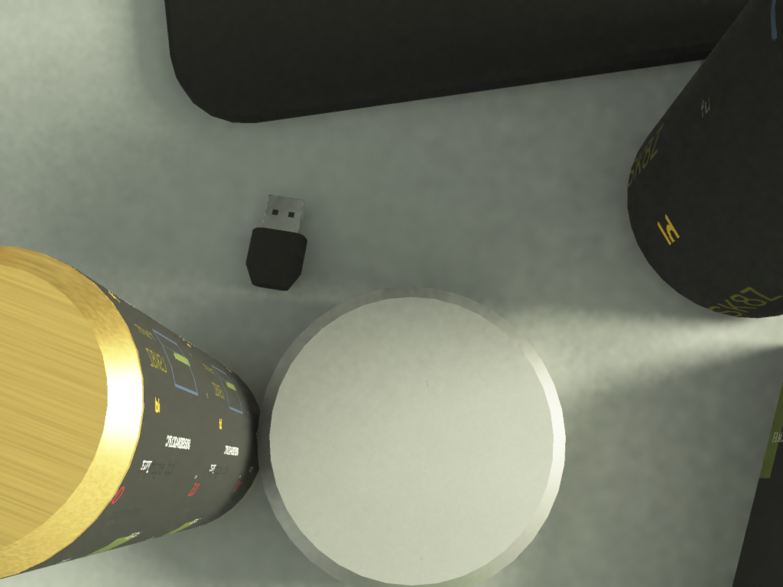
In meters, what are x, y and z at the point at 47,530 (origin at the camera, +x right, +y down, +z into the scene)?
(-0.051, 0.035, 0.121)

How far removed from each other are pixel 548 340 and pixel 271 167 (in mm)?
109

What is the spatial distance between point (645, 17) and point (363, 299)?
0.14 meters

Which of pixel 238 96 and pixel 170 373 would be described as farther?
pixel 238 96

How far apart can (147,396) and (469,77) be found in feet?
0.58

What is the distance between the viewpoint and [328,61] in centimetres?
27.2

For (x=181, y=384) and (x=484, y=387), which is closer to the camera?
(x=181, y=384)

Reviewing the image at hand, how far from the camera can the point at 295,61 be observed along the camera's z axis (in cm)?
27.2

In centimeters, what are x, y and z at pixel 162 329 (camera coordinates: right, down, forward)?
(-4.7, 0.7, 16.7)

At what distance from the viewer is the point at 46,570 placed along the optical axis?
0.808ft

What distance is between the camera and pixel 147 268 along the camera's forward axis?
267 mm

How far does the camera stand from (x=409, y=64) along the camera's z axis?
272 mm

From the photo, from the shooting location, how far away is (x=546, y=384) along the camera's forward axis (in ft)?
0.74

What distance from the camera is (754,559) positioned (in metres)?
0.24

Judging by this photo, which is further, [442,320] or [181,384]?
[442,320]

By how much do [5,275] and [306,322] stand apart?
0.457 feet

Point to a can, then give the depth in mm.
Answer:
(107, 421), 124 mm

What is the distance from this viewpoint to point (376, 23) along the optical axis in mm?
275
